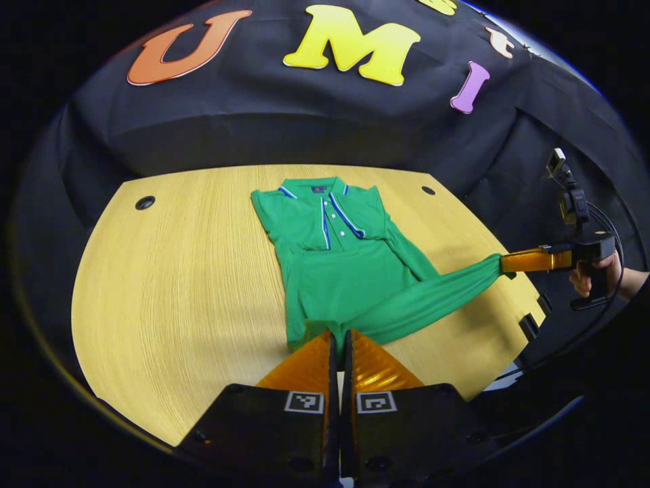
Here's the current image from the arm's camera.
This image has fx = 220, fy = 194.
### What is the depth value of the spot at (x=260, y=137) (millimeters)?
Its depth is about 491 millimeters.

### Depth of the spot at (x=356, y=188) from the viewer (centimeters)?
55.7 centimeters.

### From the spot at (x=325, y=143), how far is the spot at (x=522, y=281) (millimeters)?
Around 745 millimeters, point to point.

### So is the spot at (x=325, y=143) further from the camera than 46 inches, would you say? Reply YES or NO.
NO

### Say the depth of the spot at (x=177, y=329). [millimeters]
The depth is 218 millimeters.

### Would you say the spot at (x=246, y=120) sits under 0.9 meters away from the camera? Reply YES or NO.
YES

